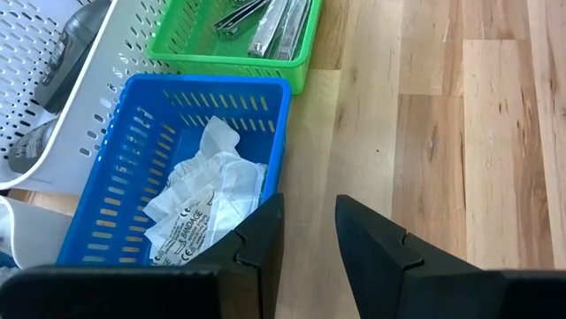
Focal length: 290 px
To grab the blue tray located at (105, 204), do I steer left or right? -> left
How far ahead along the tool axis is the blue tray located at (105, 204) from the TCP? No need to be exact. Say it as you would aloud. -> six centimetres
